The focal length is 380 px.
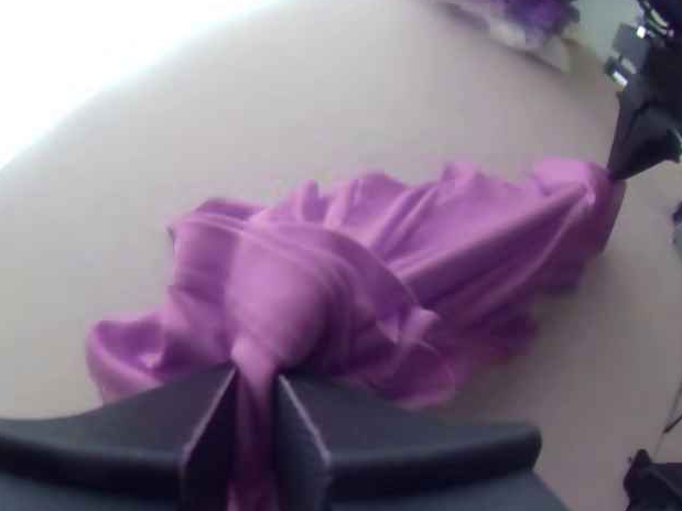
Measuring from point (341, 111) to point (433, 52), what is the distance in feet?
0.60

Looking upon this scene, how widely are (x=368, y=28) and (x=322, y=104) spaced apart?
17.4cm

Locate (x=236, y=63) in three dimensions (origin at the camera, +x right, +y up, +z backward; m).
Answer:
(-0.113, 0.231, -0.400)

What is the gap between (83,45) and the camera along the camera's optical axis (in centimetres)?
37.9

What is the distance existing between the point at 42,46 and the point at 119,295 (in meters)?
0.38

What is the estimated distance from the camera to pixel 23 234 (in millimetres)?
288

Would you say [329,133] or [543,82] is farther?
[543,82]

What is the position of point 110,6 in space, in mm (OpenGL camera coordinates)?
(-290, 357, -371)

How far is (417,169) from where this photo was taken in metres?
0.36

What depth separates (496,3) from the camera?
433 mm

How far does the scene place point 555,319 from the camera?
0.31 m

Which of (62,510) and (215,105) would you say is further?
(215,105)

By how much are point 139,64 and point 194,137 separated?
0.566ft

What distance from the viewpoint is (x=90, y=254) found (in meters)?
0.29

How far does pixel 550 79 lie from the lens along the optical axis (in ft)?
1.50

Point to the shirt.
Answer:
(378,265)

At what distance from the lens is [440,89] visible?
41.0cm

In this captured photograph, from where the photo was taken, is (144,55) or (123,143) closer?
(123,143)
